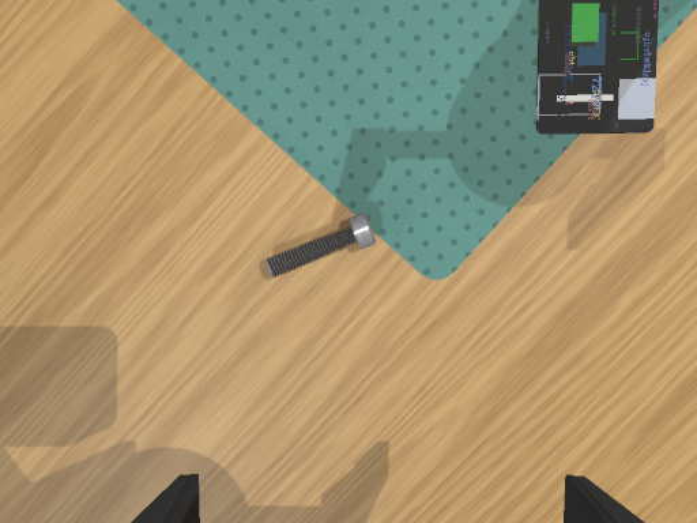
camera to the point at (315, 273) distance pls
0.265 m
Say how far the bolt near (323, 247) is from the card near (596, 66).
0.149 m
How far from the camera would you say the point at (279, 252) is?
0.263 m
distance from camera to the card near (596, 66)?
0.255 m
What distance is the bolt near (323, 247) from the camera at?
0.252 m
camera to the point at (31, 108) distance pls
0.256 m
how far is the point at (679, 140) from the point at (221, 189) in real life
0.214 m
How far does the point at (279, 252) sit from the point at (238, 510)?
0.129 m
